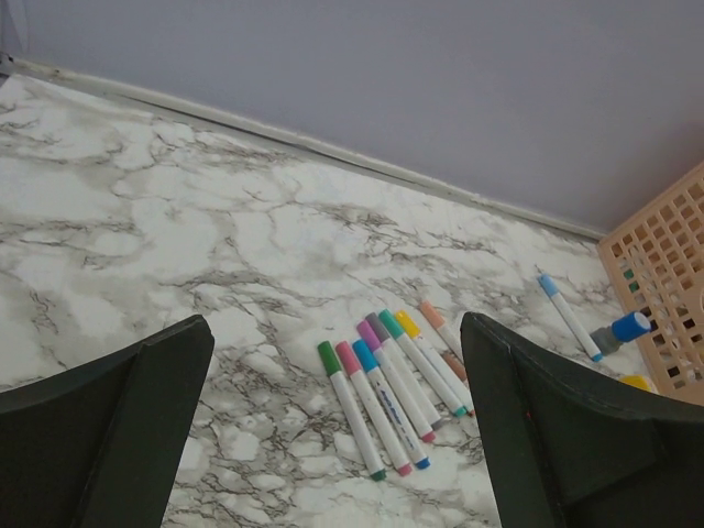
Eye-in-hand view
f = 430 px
### Would moving the gripper 8 centimetres in its pointing direction leave it still before the green cap at 331,362? (yes/no)
Yes.

### In gripper-forward terms, how far away is the blue cap at 365,356 from the tips? Measure in cm. Digits only.
11.0

### Left or right: which way must the jaws travel to line up with the green cap at 331,362?
left

### How far laterally do the gripper fingers have to travel to be aligned with the blue cap at 365,356? Measure in cm. Digits only. Positive means left.
-1.7

